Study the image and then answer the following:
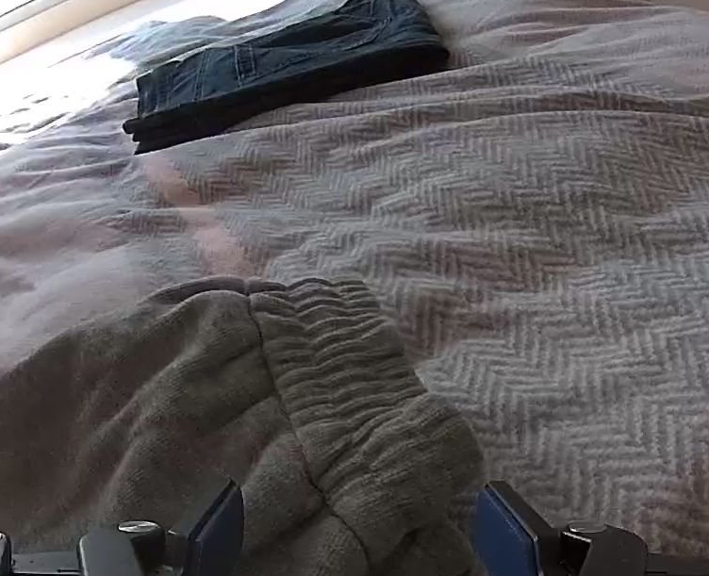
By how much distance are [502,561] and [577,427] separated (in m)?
0.151

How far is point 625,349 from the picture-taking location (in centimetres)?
26.8

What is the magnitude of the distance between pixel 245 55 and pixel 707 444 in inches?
24.36

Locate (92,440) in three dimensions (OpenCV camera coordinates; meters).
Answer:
(-0.098, 0.056, 0.245)

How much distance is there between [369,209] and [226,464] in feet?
0.788

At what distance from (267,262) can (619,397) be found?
8.80 inches

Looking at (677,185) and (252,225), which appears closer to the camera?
(677,185)

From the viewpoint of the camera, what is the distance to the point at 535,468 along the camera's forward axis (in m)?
0.231

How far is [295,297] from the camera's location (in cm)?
26.5

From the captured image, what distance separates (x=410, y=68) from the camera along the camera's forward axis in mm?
610

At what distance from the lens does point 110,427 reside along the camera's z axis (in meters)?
0.242

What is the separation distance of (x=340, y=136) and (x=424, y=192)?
0.380ft

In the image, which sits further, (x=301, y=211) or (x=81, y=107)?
(x=81, y=107)

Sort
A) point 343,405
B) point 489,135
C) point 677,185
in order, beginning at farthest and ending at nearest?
point 489,135
point 677,185
point 343,405

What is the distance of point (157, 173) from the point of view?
570 mm

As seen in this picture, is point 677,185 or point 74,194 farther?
point 74,194

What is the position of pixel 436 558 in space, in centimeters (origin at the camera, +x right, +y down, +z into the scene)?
(2.5, 8.2, 20.1)

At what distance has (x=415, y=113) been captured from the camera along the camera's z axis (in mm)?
499

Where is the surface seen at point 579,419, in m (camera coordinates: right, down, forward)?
(0.083, 0.048, 0.246)

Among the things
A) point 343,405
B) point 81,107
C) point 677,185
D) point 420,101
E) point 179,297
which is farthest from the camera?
point 81,107

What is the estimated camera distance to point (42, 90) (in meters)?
1.070

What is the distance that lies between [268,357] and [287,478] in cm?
5.6

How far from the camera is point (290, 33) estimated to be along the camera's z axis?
75.1 centimetres
